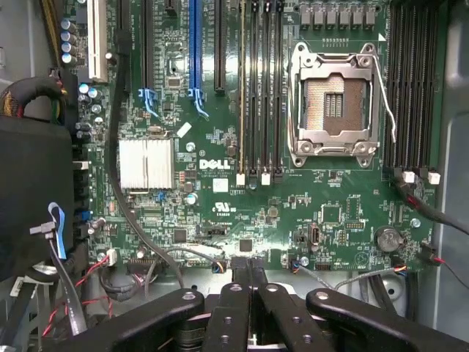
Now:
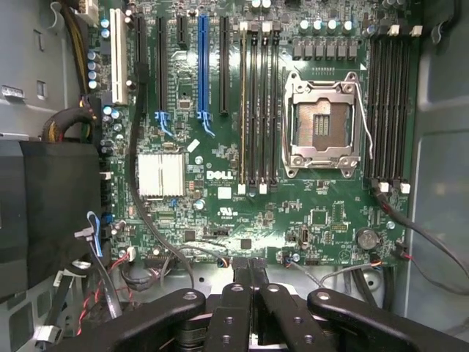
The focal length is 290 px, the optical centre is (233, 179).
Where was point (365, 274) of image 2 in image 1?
[384, 281]
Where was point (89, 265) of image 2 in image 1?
[55, 269]
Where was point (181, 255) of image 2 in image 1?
[169, 258]
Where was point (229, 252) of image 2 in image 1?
[226, 255]
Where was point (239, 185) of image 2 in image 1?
[238, 176]
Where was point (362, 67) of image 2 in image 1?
[380, 38]
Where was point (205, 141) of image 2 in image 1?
[198, 125]
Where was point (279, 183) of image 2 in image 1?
[284, 174]
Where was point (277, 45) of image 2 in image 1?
[281, 12]
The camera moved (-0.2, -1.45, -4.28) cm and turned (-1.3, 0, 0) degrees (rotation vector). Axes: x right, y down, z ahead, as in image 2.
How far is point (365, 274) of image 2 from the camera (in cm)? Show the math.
Match in image 1: (384, 281)
Lens distortion: small
Corrected for the turn = (384, 281) rotated by (1.3, 0, 0) degrees = (383, 274)
Parallax in x = 383 − 365 = 18 px
Pixels from centre = 383 − 233 = 150 px
Depth = (focal length × move right − pixels from centre × move ahead) ÷ parallax = (290 × (-0.2) − 150 × (-4.28)) ÷ 18 = (-58 − (-642)) ÷ 18 = 584 ÷ 18 = 32.4 cm
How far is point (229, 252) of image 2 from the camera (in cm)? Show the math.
Match in image 1: (226, 255)
Lens distortion: small
Corrected for the turn = (226, 255) rotated by (1.3, 0, 0) degrees = (226, 248)
Parallax in y = 248 − 252 = -4 px, too small to triangulate
Depth ≈ 30.1 cm
